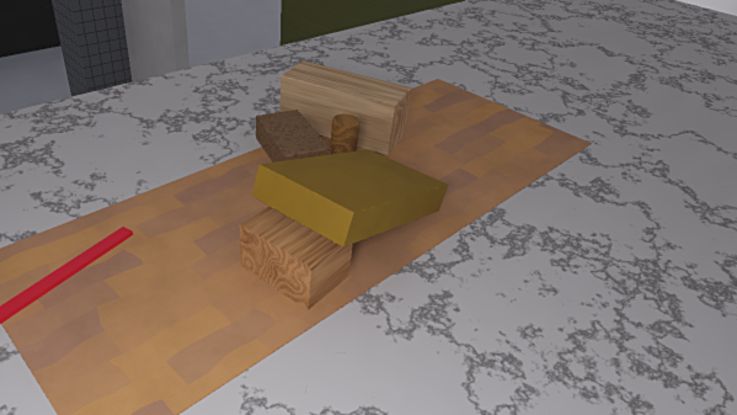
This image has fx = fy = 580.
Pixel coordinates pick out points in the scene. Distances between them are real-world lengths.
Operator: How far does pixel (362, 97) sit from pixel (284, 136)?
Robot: About 4.0 inches
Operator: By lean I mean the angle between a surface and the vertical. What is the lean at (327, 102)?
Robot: About 0°
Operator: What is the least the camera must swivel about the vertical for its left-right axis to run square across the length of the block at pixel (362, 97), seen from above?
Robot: About 72°
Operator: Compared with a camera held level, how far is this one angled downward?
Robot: About 35°
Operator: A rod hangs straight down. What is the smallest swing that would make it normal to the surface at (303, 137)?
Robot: About 0°
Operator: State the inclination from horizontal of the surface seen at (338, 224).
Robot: About 72°
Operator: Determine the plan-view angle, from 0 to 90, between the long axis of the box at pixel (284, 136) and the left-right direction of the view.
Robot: About 62°
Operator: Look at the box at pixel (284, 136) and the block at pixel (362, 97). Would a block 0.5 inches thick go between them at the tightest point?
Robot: No
